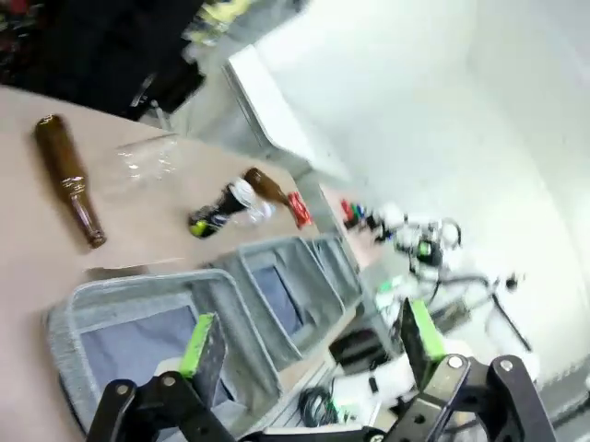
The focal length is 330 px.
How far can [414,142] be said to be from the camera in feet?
10.254

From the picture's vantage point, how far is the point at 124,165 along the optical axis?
517 millimetres

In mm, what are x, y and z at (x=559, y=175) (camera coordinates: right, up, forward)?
(2309, 444, 2266)

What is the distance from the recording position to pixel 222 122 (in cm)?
208.6

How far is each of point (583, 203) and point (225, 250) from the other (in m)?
2.973

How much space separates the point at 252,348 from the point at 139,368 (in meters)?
0.179

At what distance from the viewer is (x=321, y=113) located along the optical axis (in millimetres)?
2841

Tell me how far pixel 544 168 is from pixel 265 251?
294.1 cm

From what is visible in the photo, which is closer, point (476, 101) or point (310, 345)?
point (310, 345)

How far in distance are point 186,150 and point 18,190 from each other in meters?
0.436

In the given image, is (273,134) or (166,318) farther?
(273,134)

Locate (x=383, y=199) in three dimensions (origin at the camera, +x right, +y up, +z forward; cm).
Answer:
(90.7, 27.4, 335.6)

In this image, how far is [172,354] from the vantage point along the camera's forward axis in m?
0.415

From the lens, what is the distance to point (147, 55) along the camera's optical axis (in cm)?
60.3

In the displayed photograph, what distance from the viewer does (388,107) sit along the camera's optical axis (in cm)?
314.2

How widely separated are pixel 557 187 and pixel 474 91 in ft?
3.987

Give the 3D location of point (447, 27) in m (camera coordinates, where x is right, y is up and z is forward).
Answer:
(1.203, 1.577, 2.132)

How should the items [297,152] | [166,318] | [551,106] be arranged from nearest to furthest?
[166,318], [297,152], [551,106]

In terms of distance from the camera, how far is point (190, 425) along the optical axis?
77mm

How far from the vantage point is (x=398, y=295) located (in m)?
2.004

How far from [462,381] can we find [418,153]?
3.353 metres

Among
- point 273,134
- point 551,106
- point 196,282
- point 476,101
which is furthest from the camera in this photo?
point 476,101

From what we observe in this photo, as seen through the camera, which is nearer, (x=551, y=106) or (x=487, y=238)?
(x=551, y=106)
